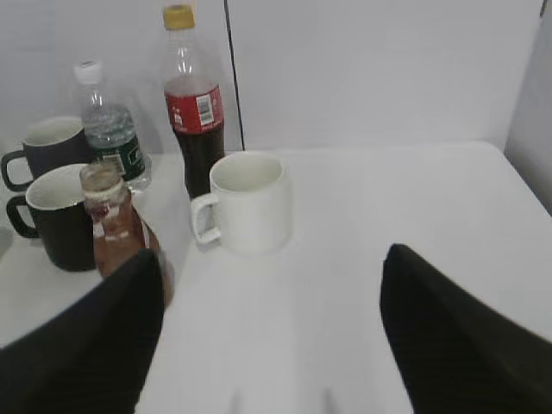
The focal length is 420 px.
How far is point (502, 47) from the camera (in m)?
0.54
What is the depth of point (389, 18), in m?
0.52
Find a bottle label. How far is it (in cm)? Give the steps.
Position in the image: (198, 114)
Endpoints: (169, 114), (221, 107)
Span in pixels = √((221 − 169)² + (114 − 107)²) = 52 px
Real span ≈ 5.7 cm
Distance = focal length × real span ÷ span in pixels = 420 × 5.7 ÷ 52 = 46.0 cm
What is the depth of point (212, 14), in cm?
51.7
